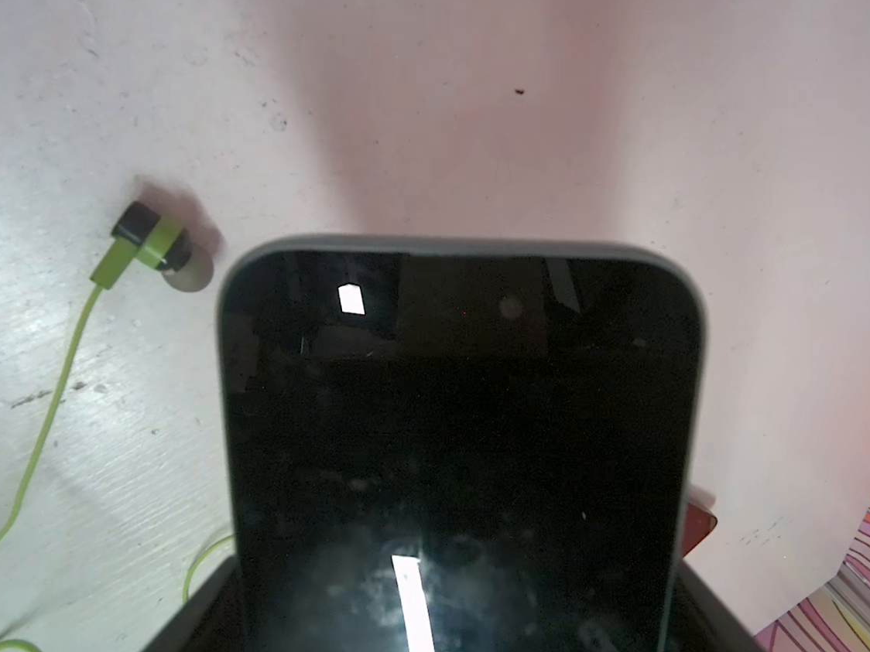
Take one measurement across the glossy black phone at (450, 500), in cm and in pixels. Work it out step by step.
Actual size ~ 7.1 cm
Edges: (231, 500), (680, 500)
Size in pixels = 680 - 231 = 449 px
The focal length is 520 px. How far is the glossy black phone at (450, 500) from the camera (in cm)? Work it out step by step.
Depth = focal length * actual size / size in pixels = 520 * 7.1 / 449 = 8.2 cm
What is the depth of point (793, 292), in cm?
27.3
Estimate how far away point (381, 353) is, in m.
0.078
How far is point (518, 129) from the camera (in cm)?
15.9
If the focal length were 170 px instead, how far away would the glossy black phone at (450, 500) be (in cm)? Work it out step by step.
Depth = focal length * actual size / size in pixels = 170 * 7.1 / 449 = 2.7 cm
